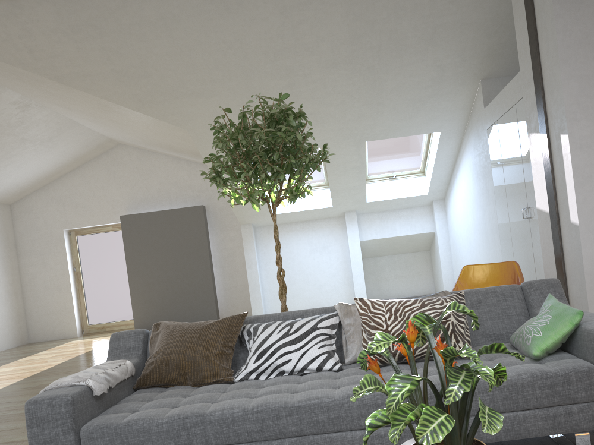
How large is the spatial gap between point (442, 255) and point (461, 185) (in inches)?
67.2

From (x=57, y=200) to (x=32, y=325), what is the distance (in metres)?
2.54

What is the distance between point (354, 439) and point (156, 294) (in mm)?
8736

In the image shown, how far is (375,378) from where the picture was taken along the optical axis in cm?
127

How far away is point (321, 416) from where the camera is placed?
80.4 inches

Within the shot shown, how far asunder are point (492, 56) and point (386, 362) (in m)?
4.77

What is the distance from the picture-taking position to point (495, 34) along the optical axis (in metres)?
5.71

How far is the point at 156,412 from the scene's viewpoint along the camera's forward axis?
85.6 inches

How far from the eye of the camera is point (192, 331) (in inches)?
108

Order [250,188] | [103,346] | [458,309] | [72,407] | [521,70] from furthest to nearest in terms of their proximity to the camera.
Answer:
[103,346] > [521,70] > [250,188] > [72,407] > [458,309]

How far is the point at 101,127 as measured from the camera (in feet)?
29.4

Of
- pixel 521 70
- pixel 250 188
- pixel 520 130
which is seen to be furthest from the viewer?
pixel 520 130

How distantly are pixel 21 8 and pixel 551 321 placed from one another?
5155mm

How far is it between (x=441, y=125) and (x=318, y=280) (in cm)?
364

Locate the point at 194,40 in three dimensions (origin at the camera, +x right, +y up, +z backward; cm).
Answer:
(-102, 182, -556)

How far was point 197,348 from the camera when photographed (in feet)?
8.76

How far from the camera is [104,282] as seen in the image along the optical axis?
10.9 meters

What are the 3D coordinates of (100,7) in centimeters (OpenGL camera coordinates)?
(-178, 195, -514)

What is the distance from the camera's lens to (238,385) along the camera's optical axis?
2473 mm

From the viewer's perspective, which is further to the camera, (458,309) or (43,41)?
(43,41)

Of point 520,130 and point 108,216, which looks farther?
point 108,216

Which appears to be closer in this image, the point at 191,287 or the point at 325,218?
the point at 325,218

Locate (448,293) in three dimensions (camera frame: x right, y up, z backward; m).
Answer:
(0.81, -0.38, -2.77)
